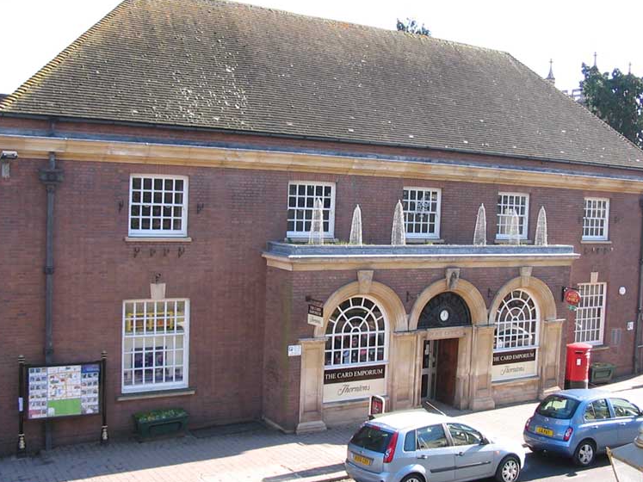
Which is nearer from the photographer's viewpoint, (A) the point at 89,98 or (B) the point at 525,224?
(A) the point at 89,98

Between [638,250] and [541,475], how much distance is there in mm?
14449

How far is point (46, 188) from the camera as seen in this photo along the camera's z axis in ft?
54.4

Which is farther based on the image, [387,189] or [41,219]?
[387,189]

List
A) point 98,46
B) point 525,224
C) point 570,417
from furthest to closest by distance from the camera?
point 525,224 > point 98,46 > point 570,417

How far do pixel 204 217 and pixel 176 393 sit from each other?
4.58 m

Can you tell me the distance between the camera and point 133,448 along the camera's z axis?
55.4 ft

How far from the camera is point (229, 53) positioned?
21.5 meters

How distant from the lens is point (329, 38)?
2498cm

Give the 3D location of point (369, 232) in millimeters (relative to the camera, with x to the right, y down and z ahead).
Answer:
(1431, -243, 20985)

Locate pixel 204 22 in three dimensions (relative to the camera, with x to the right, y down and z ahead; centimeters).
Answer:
(-369, -688, 2229)

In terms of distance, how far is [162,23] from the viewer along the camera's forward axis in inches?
838

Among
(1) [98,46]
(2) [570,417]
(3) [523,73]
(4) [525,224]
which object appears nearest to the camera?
(2) [570,417]

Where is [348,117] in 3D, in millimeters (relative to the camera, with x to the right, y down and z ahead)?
(812, -3761, 21516)

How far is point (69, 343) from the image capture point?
55.6 feet

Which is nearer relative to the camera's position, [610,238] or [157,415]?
[157,415]

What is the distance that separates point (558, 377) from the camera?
2279cm

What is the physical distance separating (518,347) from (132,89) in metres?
13.8

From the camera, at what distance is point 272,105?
66.8ft

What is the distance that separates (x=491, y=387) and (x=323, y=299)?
6556 mm

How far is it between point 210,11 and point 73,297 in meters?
11.0

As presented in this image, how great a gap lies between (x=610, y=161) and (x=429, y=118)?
7.66 m

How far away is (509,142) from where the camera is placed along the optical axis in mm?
24316
